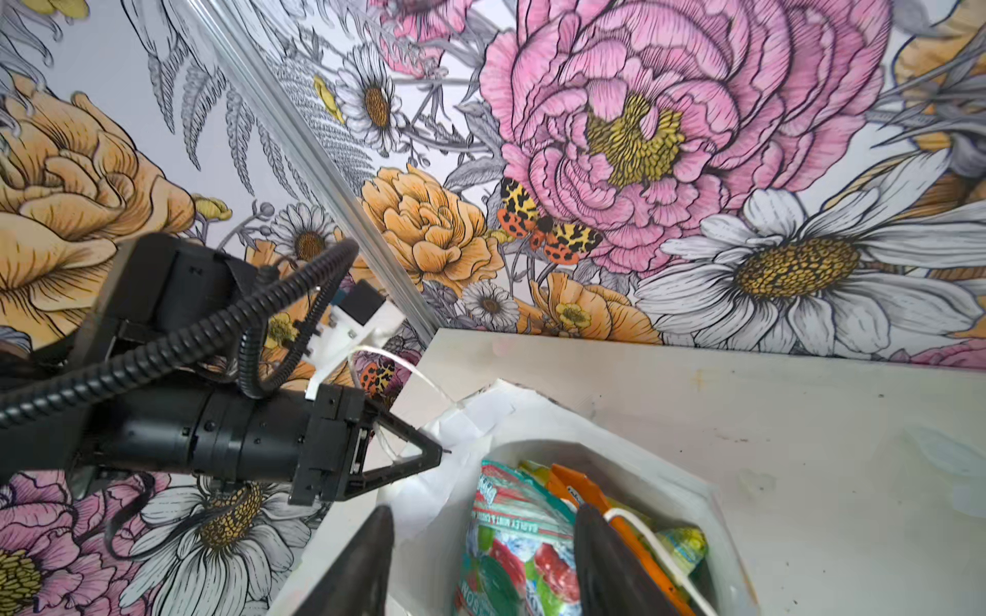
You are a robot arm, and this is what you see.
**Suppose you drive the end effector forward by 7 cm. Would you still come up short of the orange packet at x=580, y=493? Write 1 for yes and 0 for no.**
1

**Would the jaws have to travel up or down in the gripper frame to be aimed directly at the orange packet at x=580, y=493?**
down

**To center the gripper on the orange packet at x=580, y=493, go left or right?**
right

